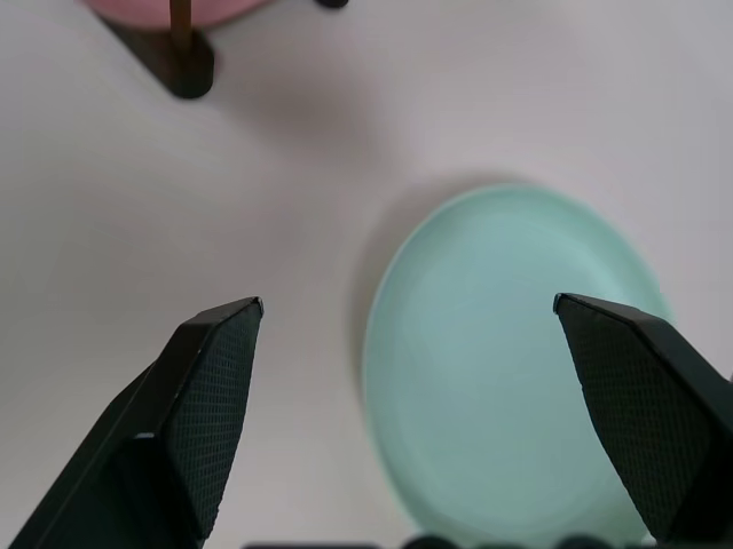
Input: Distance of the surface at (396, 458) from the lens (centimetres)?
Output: 20.6cm.
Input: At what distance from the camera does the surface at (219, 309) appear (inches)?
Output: 3.6in.
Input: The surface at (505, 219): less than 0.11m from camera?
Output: No.
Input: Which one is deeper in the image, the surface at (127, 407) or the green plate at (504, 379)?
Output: The green plate at (504, 379).
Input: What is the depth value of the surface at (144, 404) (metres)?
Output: 0.063m.
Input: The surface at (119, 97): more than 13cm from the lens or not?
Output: Yes.
